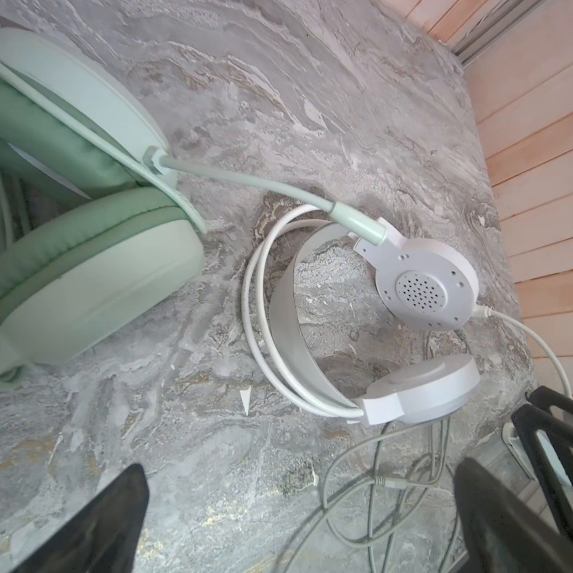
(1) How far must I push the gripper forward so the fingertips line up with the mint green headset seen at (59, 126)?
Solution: 0.088 m
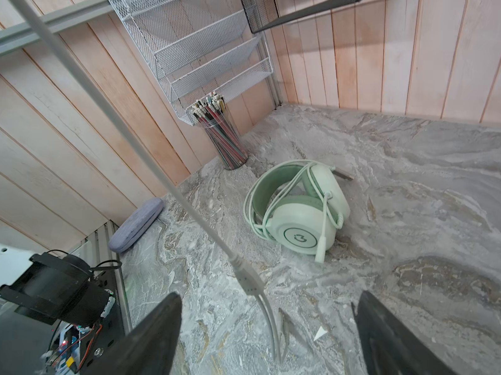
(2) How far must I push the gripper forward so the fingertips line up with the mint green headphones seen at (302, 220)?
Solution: 0.175 m
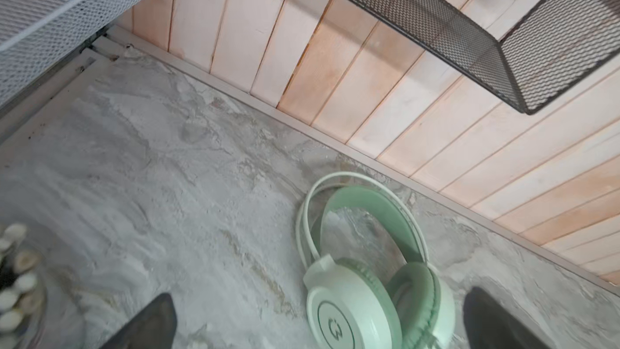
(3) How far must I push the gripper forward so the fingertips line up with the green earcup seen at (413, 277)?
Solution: 0.176 m
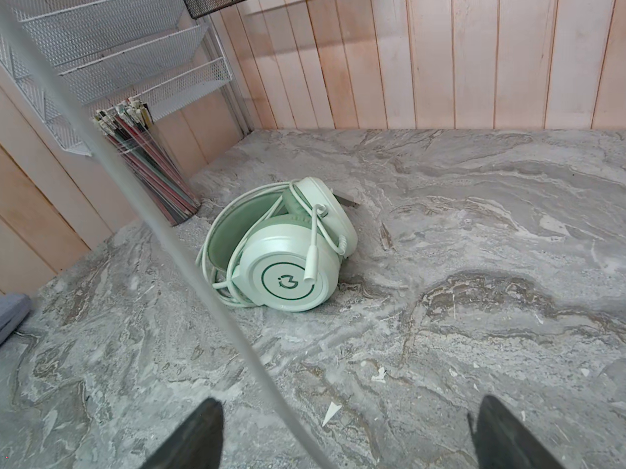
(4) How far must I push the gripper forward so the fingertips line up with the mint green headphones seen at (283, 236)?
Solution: 0.206 m
